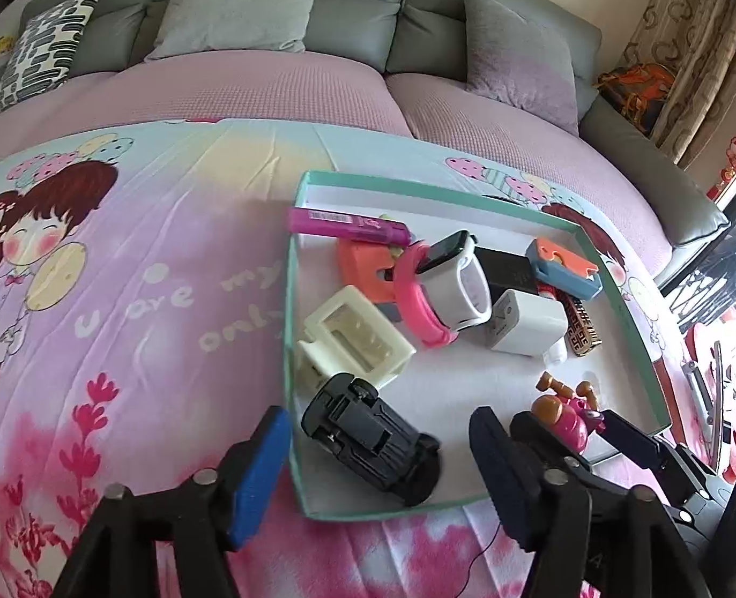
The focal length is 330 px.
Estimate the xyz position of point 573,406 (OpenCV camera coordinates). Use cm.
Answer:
(11.9, 6.0, 15.6)

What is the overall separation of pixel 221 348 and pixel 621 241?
20.43 inches

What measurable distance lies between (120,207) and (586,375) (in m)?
0.408

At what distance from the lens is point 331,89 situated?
47.6 cm

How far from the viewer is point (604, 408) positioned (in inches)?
7.91

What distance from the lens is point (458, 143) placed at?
1.570 ft

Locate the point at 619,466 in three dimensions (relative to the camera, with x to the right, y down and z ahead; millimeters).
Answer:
(192, 123, 171)

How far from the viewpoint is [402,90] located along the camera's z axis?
67.1 centimetres

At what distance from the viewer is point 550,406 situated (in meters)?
0.143

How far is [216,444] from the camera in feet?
0.461

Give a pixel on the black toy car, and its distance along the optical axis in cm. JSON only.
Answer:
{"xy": [370, 443], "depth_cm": 12.9}

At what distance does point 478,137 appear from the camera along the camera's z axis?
1.602 ft

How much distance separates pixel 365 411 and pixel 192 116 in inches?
17.07

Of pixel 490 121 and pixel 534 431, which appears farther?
pixel 490 121

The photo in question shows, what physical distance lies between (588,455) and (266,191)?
0.323 meters

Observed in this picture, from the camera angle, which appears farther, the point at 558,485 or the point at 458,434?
the point at 458,434

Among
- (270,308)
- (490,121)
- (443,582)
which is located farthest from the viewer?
(490,121)

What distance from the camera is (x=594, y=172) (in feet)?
1.913
